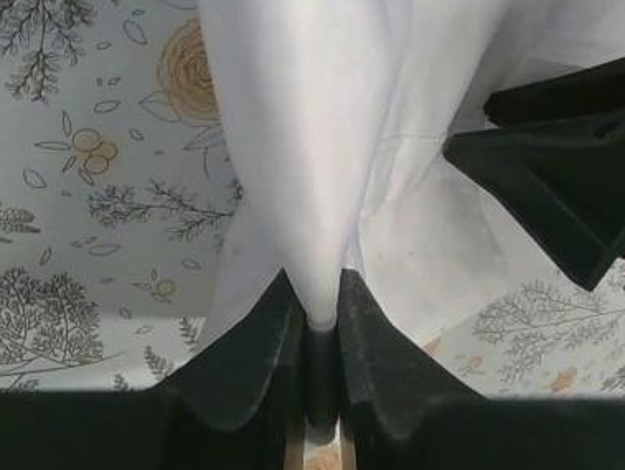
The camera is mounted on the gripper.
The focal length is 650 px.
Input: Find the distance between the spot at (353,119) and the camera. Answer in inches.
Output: approximately 5.4 inches
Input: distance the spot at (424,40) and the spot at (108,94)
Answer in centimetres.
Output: approximately 11.7 centimetres
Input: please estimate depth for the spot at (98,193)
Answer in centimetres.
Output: approximately 24.0 centimetres
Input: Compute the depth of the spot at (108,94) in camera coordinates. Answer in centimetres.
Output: approximately 22.5 centimetres
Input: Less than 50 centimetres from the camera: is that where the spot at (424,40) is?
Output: yes
